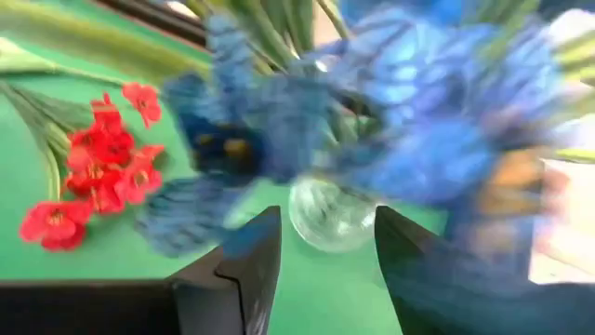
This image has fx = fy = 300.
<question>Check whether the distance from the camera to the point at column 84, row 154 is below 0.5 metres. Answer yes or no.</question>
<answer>yes</answer>
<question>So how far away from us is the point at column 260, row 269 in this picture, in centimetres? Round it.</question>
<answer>approximately 7 centimetres</answer>
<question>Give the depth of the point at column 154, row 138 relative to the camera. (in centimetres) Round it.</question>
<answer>approximately 30 centimetres</answer>
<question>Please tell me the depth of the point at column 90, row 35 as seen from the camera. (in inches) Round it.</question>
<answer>approximately 13 inches</answer>
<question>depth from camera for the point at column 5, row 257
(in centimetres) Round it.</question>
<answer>approximately 24 centimetres</answer>
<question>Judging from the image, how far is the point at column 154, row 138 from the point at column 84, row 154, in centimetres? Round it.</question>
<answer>approximately 7 centimetres</answer>
